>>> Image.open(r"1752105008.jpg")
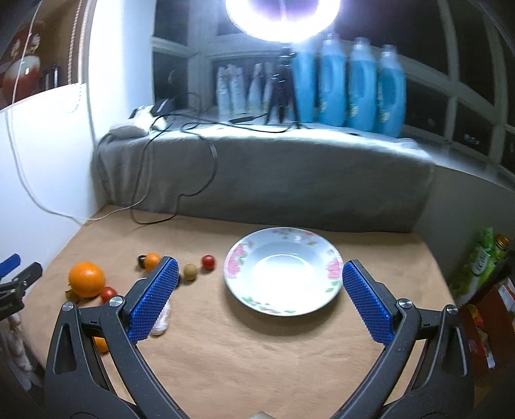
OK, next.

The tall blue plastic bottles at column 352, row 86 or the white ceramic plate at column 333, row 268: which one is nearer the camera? The white ceramic plate.
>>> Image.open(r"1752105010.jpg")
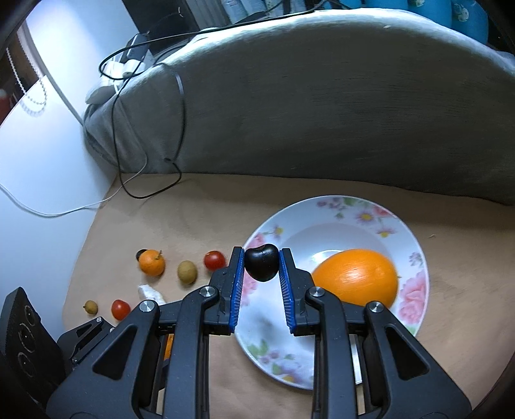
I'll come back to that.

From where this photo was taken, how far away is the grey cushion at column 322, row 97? Roughly 14.6 centimeters.
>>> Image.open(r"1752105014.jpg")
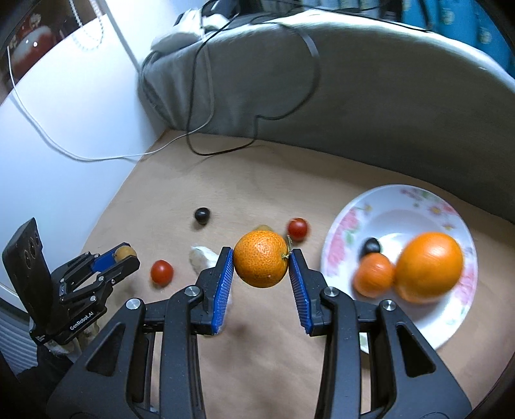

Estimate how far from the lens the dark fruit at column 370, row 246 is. Roughly 16.8 centimeters.
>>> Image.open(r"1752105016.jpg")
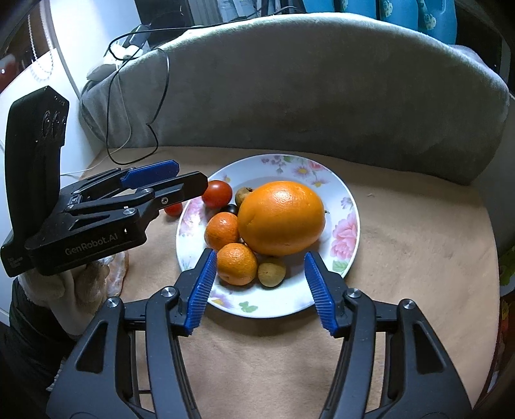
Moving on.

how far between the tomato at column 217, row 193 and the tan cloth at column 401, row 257 Roughly 19.9 centimeters.
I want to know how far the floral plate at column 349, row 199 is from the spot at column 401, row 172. Roughly 12.2 centimeters.
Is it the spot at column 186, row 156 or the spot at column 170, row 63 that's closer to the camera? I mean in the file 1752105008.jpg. The spot at column 186, row 156.
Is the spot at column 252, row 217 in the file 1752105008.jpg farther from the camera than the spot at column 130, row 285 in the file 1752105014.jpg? Yes.
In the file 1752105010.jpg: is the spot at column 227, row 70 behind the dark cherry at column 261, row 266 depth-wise Yes.
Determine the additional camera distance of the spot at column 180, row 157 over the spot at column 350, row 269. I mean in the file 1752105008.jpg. Roughly 27.6 centimeters.
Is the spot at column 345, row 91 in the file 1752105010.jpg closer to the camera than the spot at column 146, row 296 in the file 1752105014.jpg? Yes.
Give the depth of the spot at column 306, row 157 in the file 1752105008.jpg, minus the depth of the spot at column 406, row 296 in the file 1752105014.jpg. 21.0 centimeters.
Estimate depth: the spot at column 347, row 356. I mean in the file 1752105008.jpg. Roughly 16.7 centimeters.
